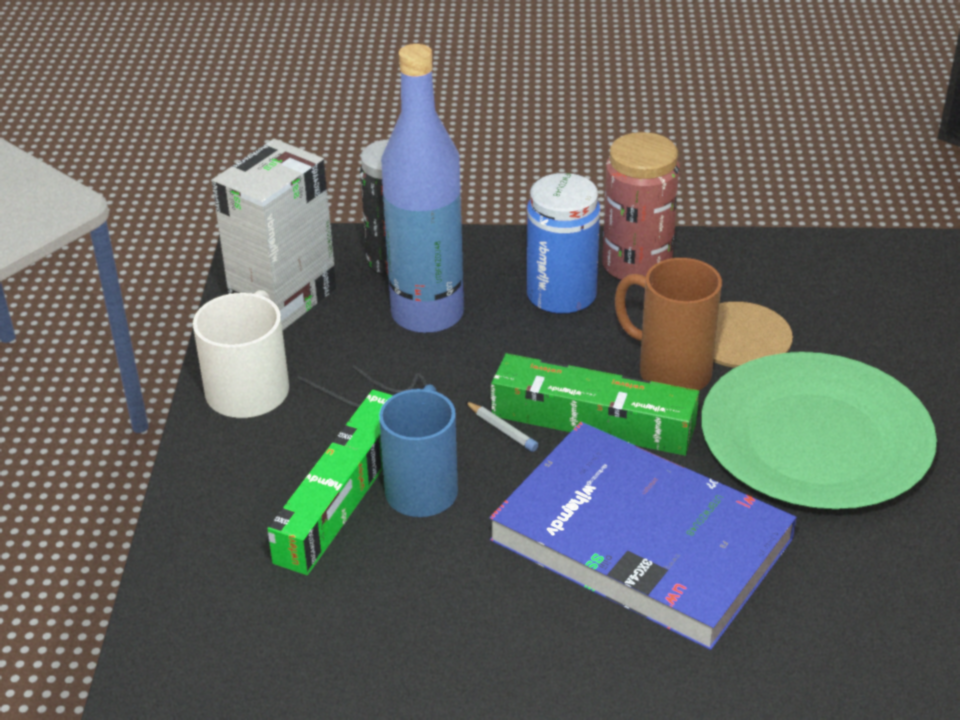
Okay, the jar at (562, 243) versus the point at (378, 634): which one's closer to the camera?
The point at (378, 634)
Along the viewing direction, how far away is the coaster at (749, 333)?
1.6 meters
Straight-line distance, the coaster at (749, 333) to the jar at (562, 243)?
0.2 meters
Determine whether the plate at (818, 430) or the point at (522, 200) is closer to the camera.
The plate at (818, 430)
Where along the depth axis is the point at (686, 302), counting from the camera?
1.4 meters
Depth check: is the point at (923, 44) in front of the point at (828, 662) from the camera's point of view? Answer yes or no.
No
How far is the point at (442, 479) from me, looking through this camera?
1.4 meters
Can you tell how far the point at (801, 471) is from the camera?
1.4 meters
